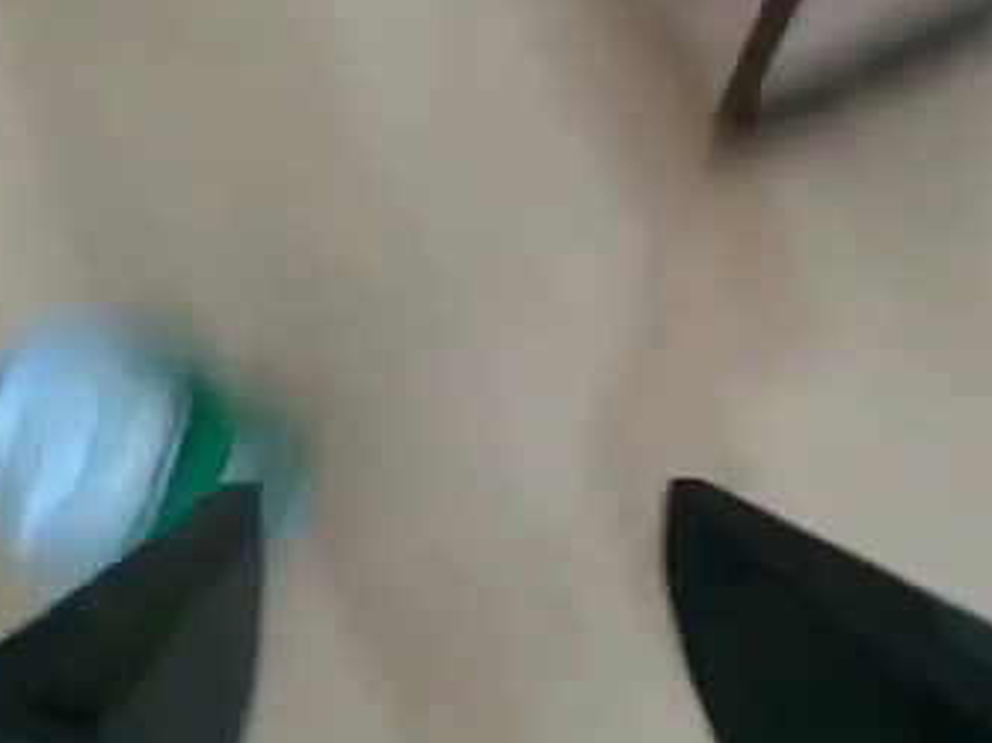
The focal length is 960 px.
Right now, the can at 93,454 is 0.14m from the gripper tips.
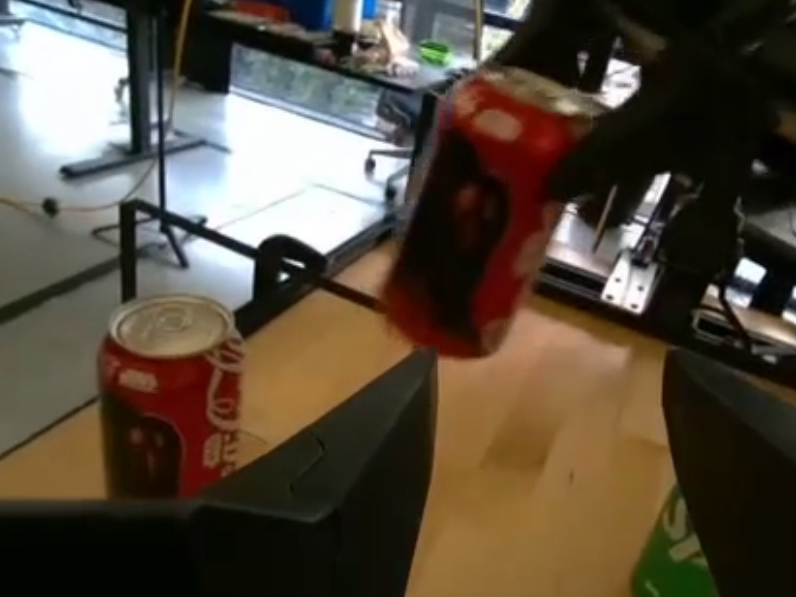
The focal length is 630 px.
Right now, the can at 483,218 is 0.15m from the gripper tips.
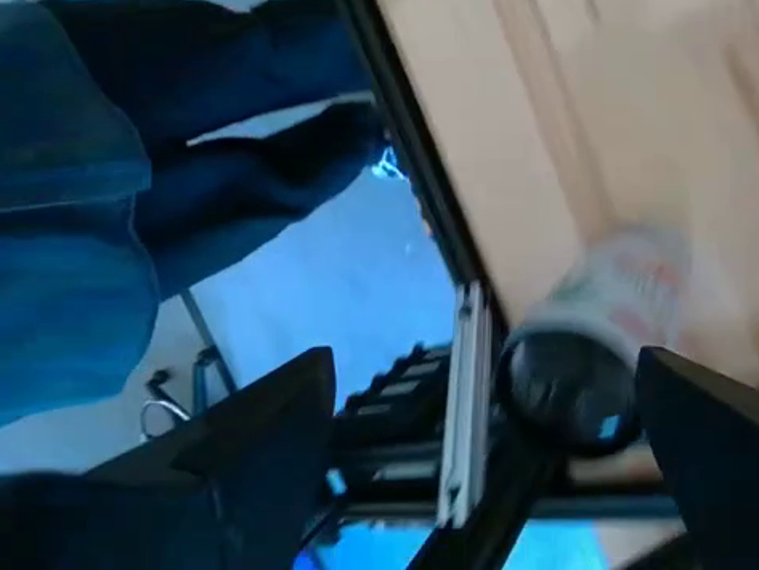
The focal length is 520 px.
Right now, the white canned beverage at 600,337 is 0.07m from the gripper tips.
